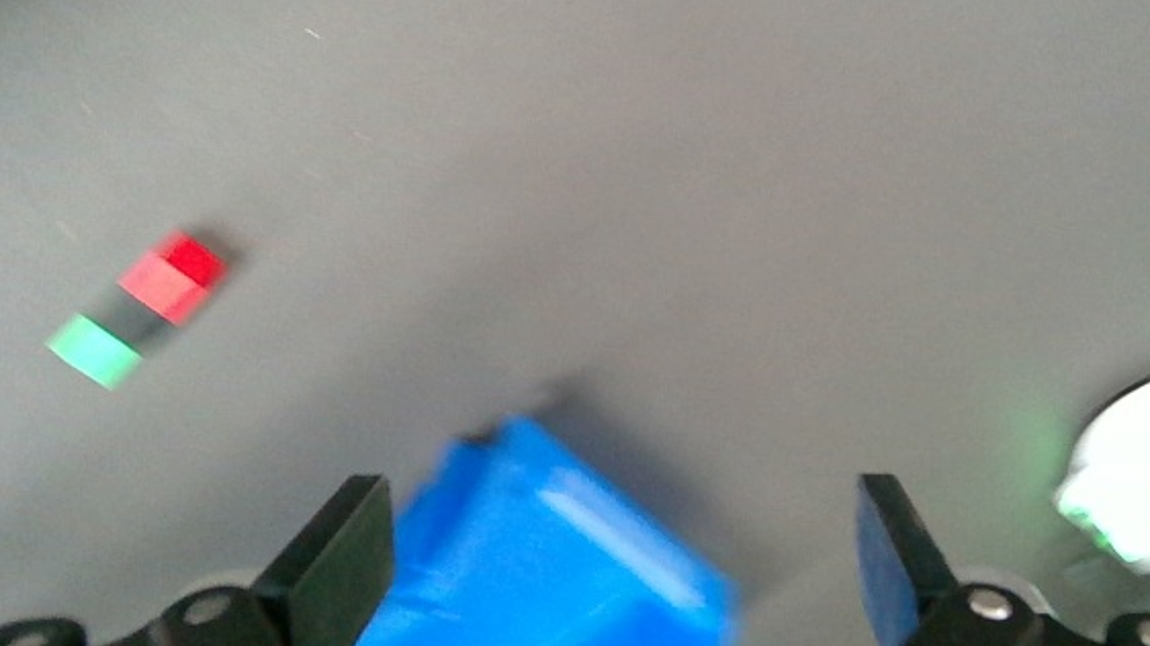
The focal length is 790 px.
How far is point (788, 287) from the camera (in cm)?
59.7
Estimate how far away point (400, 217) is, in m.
0.54
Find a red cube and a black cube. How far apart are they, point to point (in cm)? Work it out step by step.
Red cube: at (174, 274), depth ~ 50.3 cm
Black cube: at (136, 319), depth ~ 54.2 cm
Gap across the image ~ 6.2 cm
Depth gap = 54.2 - 50.3 = 3.9 cm
Total distance = sqrt(gap across the image**2 + depth gap**2) = sqrt(6.2**2 + 3.9**2) = 7.3 cm
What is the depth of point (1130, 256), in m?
0.62
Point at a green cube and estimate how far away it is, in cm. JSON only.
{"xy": [95, 350], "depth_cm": 54.7}
